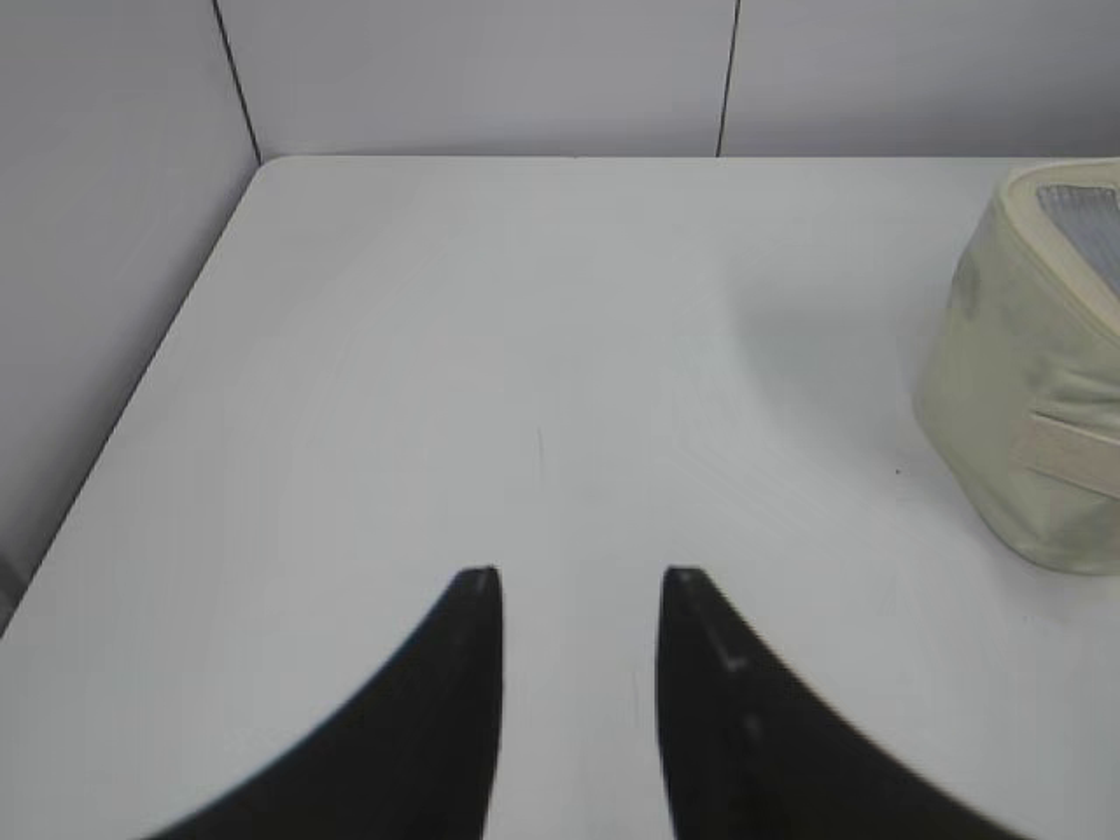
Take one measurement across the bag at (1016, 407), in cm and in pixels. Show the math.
Actual size: about 18.4 cm
Opposite edges: (1016, 172), (1016, 552)
Size in pixels = 552 - 172 = 380 px
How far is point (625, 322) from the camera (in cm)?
56.4
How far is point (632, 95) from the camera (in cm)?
70.5
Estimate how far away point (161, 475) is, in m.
0.470
